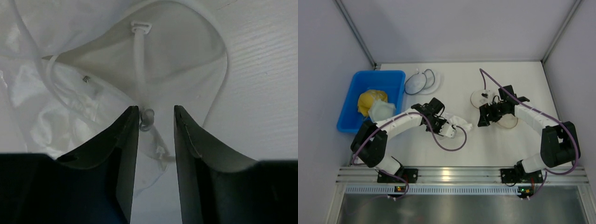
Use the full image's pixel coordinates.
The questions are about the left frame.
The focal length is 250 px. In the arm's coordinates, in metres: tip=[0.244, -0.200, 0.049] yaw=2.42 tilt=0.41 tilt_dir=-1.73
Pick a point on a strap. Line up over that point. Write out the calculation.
Strap: at (138, 55)
Where the gripper would land: (167, 83)
Offset right in the image ≈ -0.018 m
Offset up in the image ≈ 0.022 m
Image right, in the arm's axes = (cos(yaw), sin(yaw)) = (cos(2.42), sin(2.42)) = (-0.751, 0.661)
Image up, in the arm's axes = (-sin(yaw), cos(yaw)) = (-0.661, -0.751)
Move = offset right × image right + offset up × image up = -0.018 × (-0.751, 0.661) + 0.022 × (-0.661, -0.751) = (-0.001, -0.028) m
New position = tip + move = (0.244, -0.200) + (-0.001, -0.028) = (0.243, -0.228) m
Length of the move = √((-0.001)² + (-0.028)²) = 0.028 m
Lined up before moving (within 0.02 m)? 0.028 ≥ 0.02, so no
